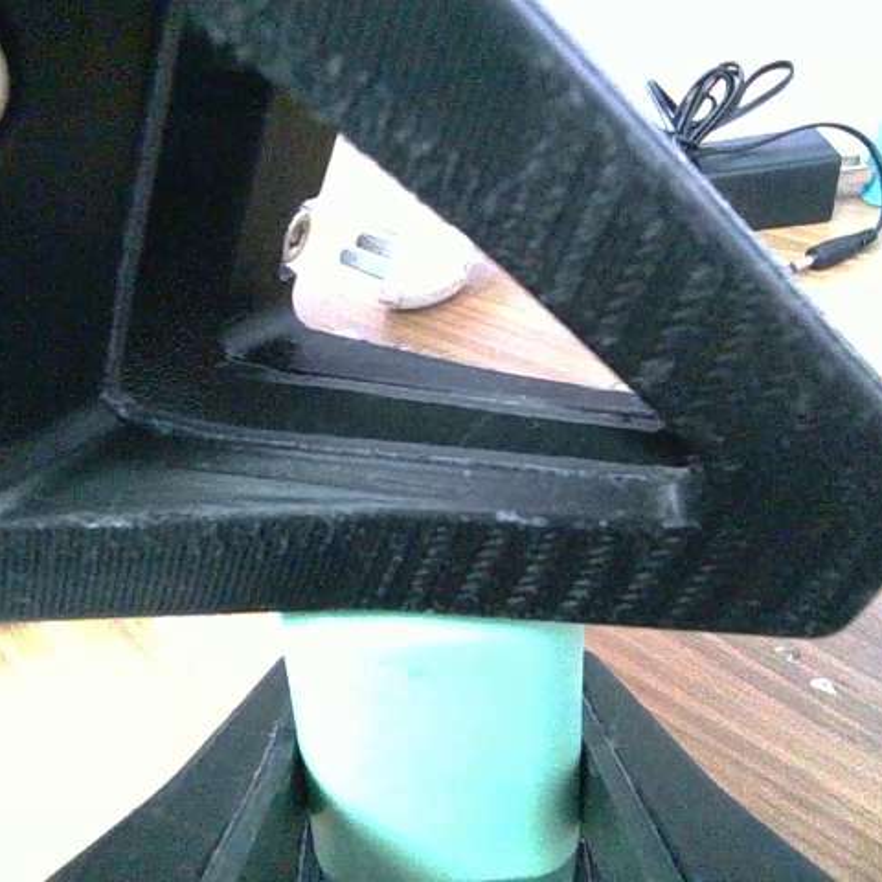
Suppose a hand passes sideways just in front of the lens, blocking the pale green block at (440, 724) earlier than the black adapter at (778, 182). From which side, right or left, did it enter? Left
If you rotated the image a full 360 degrees, which side of the black adapter would the pale green block at (440, 724) be on, right or left? Left
